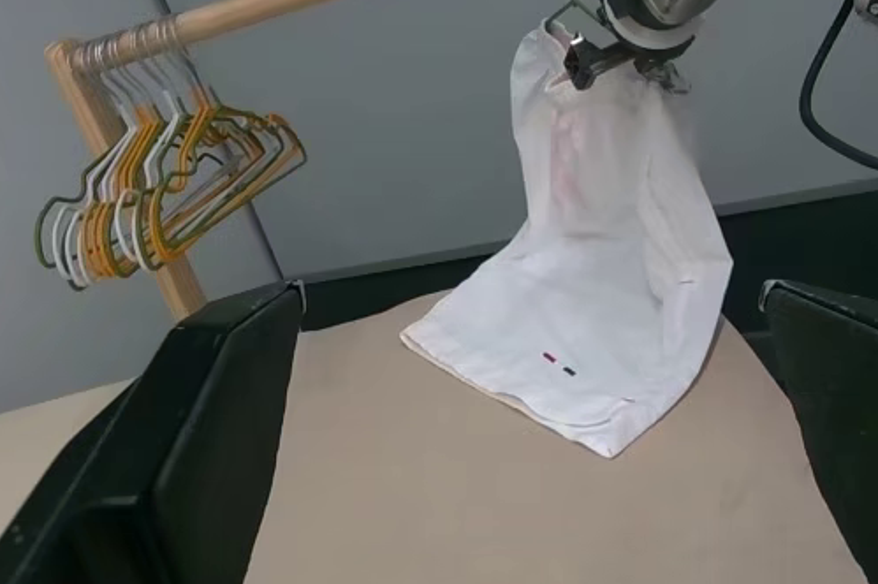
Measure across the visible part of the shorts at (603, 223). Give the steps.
Real span ~ 25.5 cm
Edge pixels: (526, 414), (661, 81)
Span in the image = sqrt((661 - 526)**2 + (414 - 81)**2) = 359 px
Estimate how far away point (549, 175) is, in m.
0.607
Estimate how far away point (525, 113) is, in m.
0.596
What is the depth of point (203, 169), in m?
0.648
